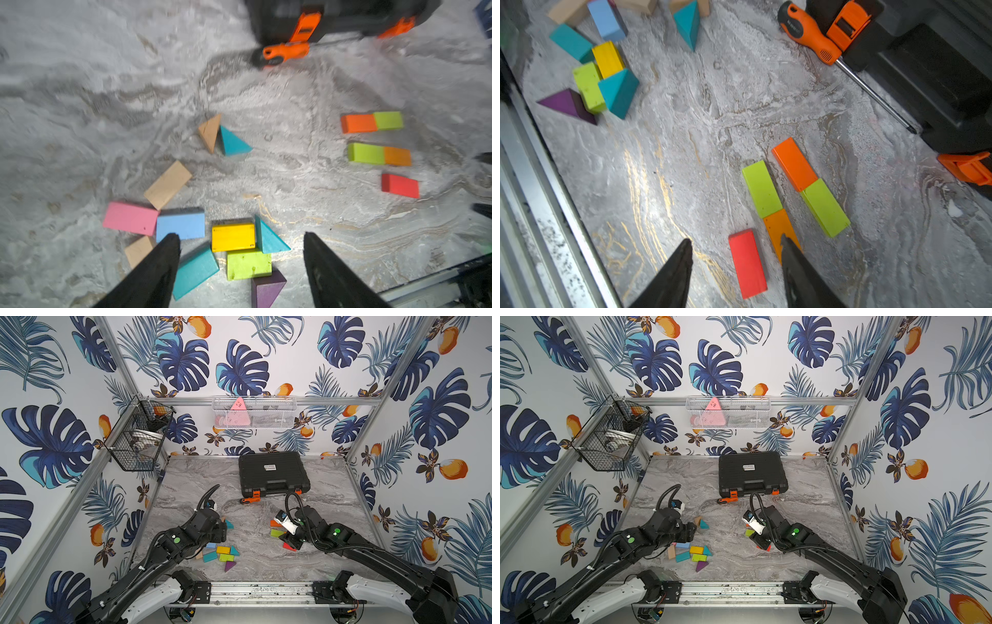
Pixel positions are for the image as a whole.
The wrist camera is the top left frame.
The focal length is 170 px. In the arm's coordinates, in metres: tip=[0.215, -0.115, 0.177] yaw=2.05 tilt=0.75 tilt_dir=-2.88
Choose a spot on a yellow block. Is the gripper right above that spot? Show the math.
Yellow block: at (232, 237)
Where the gripper would land: (221, 212)
Gap right in the picture ≈ 0.016 m
Gap up in the picture ≈ -0.030 m
Picture right, in the arm's axes = (cos(yaw), sin(yaw)) = (cos(2.05), sin(2.05)) = (-0.461, 0.887)
Picture up, in the arm's axes = (-sin(yaw), cos(yaw)) = (-0.887, -0.461)
Move = gap right · picture right + gap up · picture up = 0.016 · (-0.461, 0.887) + (-0.030) · (-0.887, -0.461) = (0.019, 0.028) m
New position = tip + move = (0.215, -0.115) + (0.019, 0.028) = (0.234, -0.087) m
Distance to move = √(0.019² + 0.028²) = 0.034 m
Lined up (within 0.02 m)? 0.034 ≥ 0.02, so no
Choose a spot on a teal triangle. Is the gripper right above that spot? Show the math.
Teal triangle: at (268, 239)
Where the gripper would land: (221, 212)
Gap right in the picture ≈ 0.062 m
Gap up in the picture ≈ -0.031 m
Picture right, in the arm's axes = (cos(yaw), sin(yaw)) = (cos(2.05), sin(2.05)) = (-0.461, 0.887)
Picture up, in the arm's axes = (-sin(yaw), cos(yaw)) = (-0.887, -0.461)
Move = gap right · picture right + gap up · picture up = 0.062 · (-0.461, 0.887) + (-0.031) · (-0.887, -0.461) = (-0.001, 0.069) m
New position = tip + move = (0.215, -0.115) + (-0.001, 0.069) = (0.214, -0.046) m
Distance to move = √((-0.001)² + 0.069²) = 0.069 m
Lined up (within 0.02 m)? 0.069 ≥ 0.02, so no
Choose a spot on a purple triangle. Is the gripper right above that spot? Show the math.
Purple triangle: at (266, 290)
Where the gripper would land: (221, 212)
Gap right in the picture ≈ 0.057 m
Gap up in the picture ≈ -0.087 m
Picture right, in the arm's axes = (cos(yaw), sin(yaw)) = (cos(2.05), sin(2.05)) = (-0.461, 0.887)
Picture up, in the arm's axes = (-sin(yaw), cos(yaw)) = (-0.887, -0.461)
Move = gap right · picture right + gap up · picture up = 0.057 · (-0.461, 0.887) + (-0.087) · (-0.887, -0.461) = (0.051, 0.091) m
New position = tip + move = (0.215, -0.115) + (0.051, 0.091) = (0.266, -0.024) m
Distance to move = √(0.051² + 0.091²) = 0.104 m
Lined up (within 0.02 m)? 0.104 ≥ 0.02, so no
